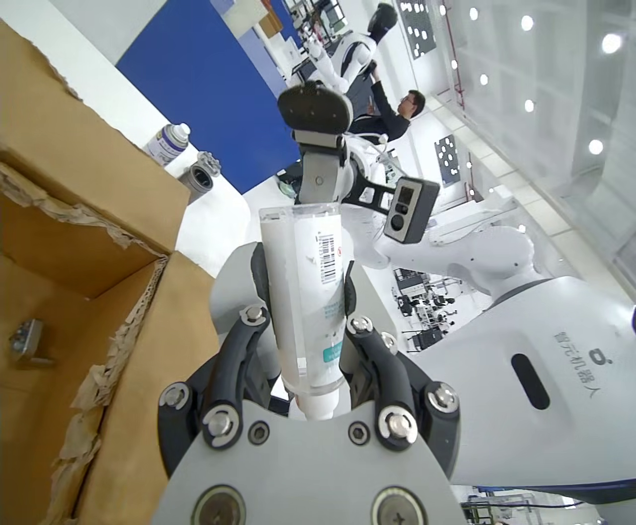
Estimate the distance from the camera to the spot at pixel (103, 498).
A: 121.9 centimetres
B: 56.8 centimetres
C: 26.5 centimetres
D: 12.3 centimetres
D
Please estimate how far the spot at pixel (265, 100) lies from the spot at pixel (269, 152).
A: 27.6 centimetres
B: 19.0 centimetres
C: 40.1 centimetres
B
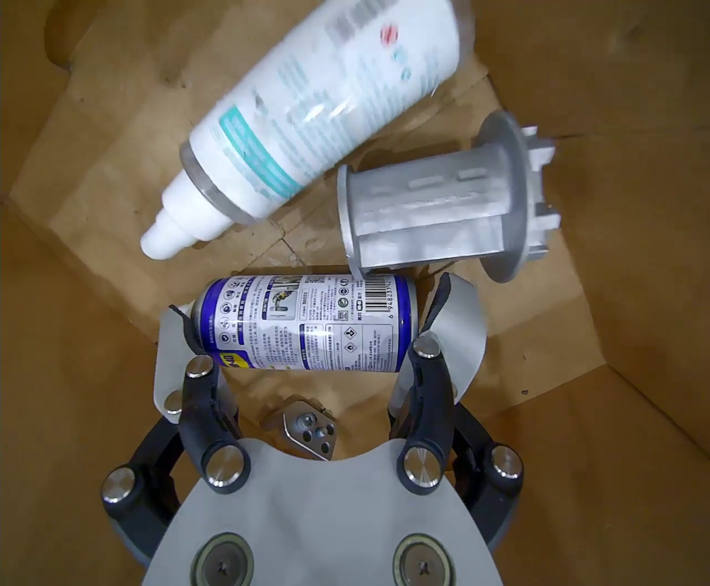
Estimate the distance from the camera to the spot at pixel (155, 130).
A: 11.9 centimetres
B: 18.9 centimetres
A
Please estimate how far the spot at pixel (602, 494) lies from the spot at pixel (76, 312).
A: 28.0 centimetres
B: 51.4 centimetres
A
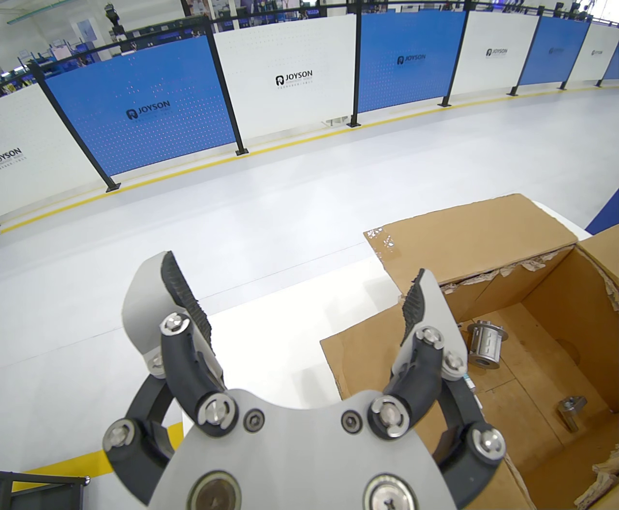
Estimate the distance from the camera to the spot at pixel (204, 255).
A: 161.5 centimetres
B: 94.8 centimetres
A
Please estimate how far the spot at pixel (389, 76) lies from the spot at pixel (221, 289).
A: 557.4 centimetres
B: 303.2 centimetres
C: 165.0 centimetres
B
